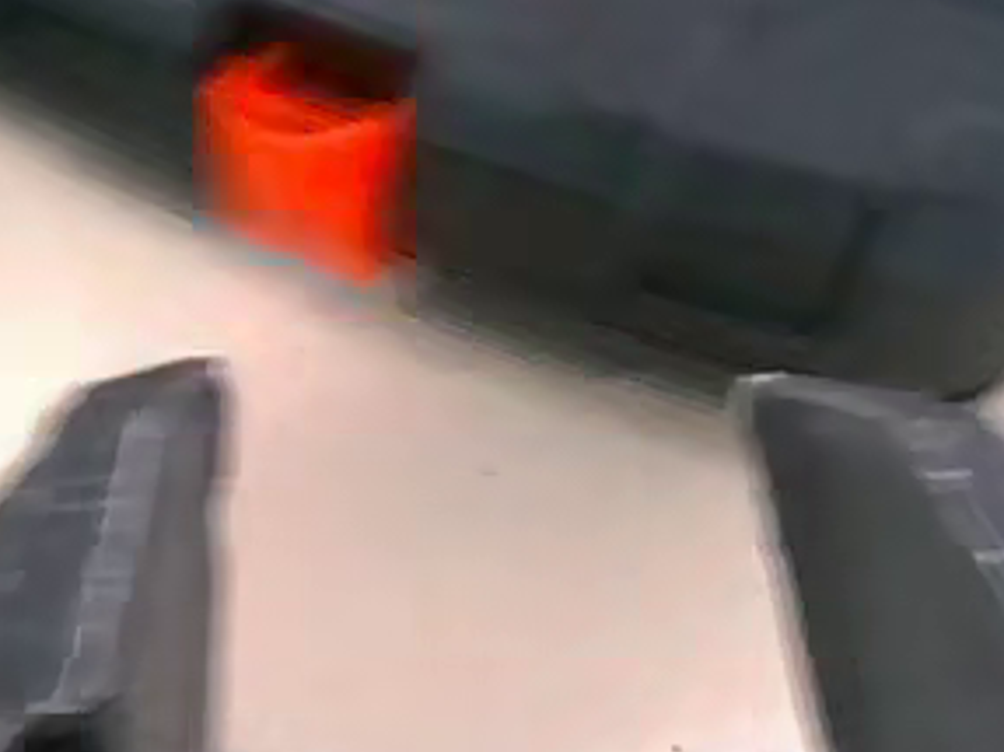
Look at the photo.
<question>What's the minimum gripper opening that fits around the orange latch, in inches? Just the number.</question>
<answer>1.3</answer>
